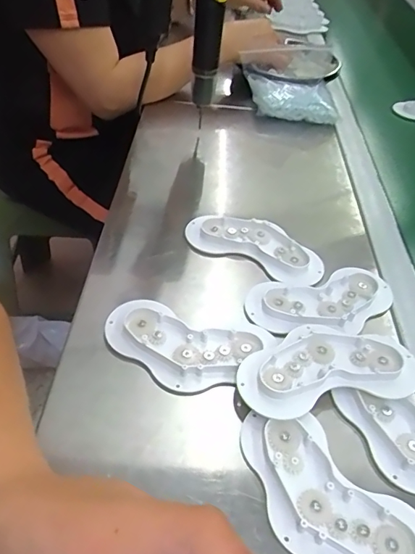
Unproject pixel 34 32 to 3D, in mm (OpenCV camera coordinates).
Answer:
(-238, -335, 627)

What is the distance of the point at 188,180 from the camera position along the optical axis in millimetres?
585

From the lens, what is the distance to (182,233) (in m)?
0.499

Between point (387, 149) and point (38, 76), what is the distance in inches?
24.14

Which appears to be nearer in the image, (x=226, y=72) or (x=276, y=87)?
(x=276, y=87)

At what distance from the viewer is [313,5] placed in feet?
3.550

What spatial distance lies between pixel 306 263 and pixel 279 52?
1.356 ft

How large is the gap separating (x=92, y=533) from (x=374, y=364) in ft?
0.975

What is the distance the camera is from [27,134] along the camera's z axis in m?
0.787

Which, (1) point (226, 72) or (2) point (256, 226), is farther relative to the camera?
(1) point (226, 72)

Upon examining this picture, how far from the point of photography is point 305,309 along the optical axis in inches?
16.74

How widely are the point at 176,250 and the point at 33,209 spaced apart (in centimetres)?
52.5

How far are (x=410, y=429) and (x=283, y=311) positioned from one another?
140 mm

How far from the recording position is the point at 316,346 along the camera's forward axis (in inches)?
14.94

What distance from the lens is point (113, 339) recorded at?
38.8 centimetres

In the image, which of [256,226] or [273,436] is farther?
[256,226]

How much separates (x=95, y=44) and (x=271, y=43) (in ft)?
0.931

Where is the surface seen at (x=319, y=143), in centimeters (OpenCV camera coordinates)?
(16.6, -19.8, 67.7)

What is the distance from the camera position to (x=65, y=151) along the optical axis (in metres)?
0.796

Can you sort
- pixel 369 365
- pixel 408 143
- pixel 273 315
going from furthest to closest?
pixel 408 143
pixel 273 315
pixel 369 365

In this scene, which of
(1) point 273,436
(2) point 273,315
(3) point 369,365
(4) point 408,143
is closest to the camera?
(1) point 273,436

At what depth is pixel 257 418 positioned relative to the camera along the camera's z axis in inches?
13.34

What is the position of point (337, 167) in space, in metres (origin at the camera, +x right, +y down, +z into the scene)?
(0.170, -0.144, 0.597)
